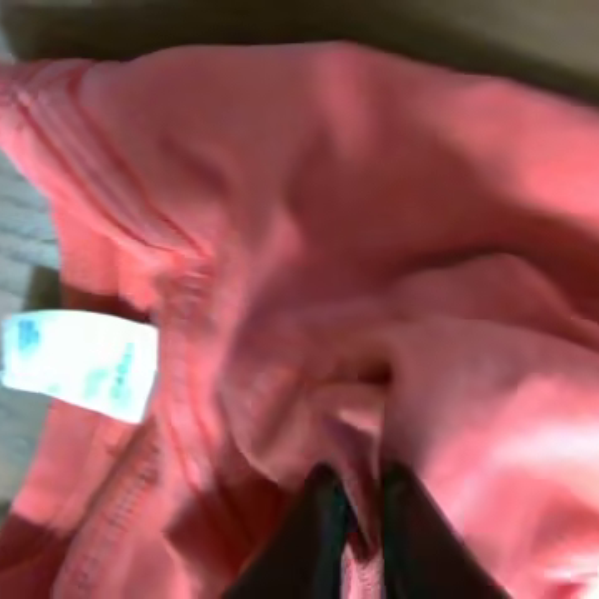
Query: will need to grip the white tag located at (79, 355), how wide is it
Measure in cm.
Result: 3.7
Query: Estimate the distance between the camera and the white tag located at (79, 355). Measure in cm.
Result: 13.5
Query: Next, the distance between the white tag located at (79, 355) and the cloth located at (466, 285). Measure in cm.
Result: 9.8
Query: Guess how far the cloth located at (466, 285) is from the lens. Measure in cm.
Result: 12.9
